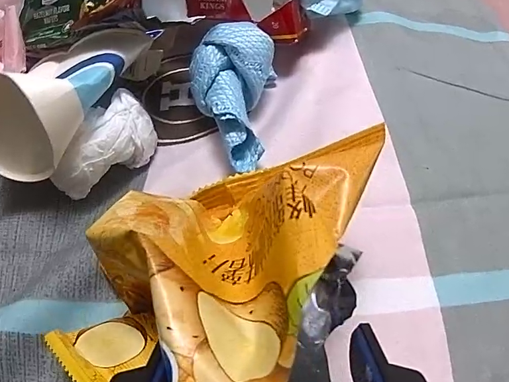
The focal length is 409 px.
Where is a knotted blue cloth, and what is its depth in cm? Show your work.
Pixel: (233, 74)
Edge pixels: (192, 97), (262, 97)
Size in the image = 262 - 192 = 70 px
Actual size ≈ 3.6 cm
Depth = focal length × actual size / size in the image = 409 × 3.6 / 70 = 21.0 cm
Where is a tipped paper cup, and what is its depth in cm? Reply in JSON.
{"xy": [24, 128], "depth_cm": 14.8}
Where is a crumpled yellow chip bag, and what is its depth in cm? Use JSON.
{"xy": [237, 266], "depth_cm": 11.6}
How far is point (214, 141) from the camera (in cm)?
20.2
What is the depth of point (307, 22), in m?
0.226
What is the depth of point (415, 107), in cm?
22.3
